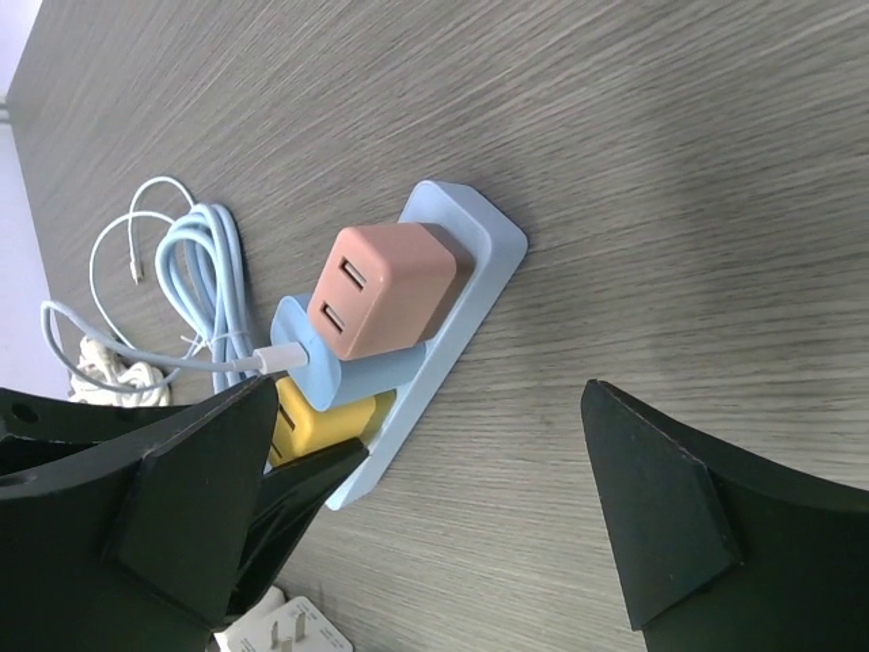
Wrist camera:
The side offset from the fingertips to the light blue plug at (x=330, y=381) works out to 3 cm to the left.
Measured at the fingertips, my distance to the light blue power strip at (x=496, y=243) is 6 cm.
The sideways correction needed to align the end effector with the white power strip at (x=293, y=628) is 9 cm to the left.
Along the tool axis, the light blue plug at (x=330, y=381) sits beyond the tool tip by 2 cm.
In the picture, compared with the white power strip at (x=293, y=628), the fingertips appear higher.
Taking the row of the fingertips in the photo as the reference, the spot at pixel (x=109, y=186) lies above it.
